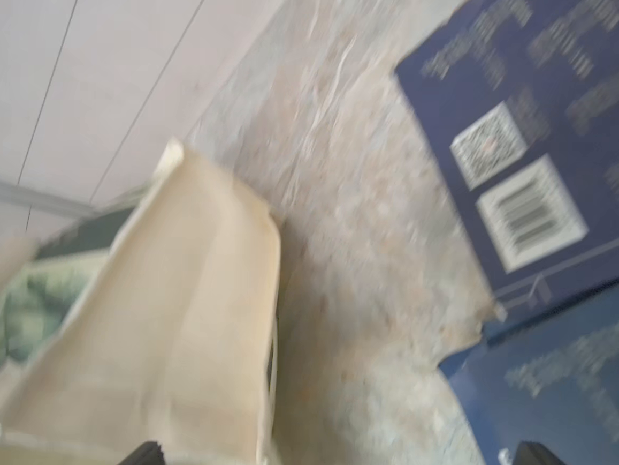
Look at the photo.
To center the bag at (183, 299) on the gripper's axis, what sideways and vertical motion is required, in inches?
The alignment correction needed for the bag at (183, 299) in the gripper's own frame is 4.0 inches to the left and 1.7 inches down.
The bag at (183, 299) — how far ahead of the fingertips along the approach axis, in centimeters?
The remaining forward travel before the fingers are even with the bag at (183, 299) is 12.7 centimeters.
